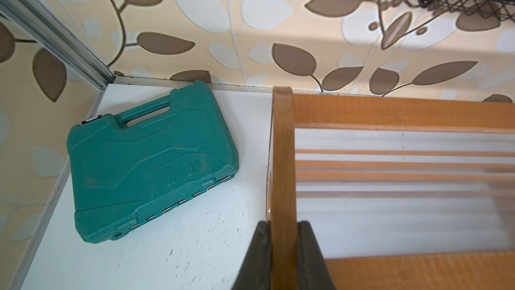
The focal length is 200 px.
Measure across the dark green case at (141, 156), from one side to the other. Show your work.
Actual size ~ 19.5 cm
Edge pixels: (123, 111), (165, 211)
Size in the image = sqrt((165 - 123)**2 + (211 - 111)**2) = 108 px
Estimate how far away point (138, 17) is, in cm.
33.4
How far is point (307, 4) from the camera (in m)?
0.309
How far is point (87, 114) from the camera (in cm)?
42.9
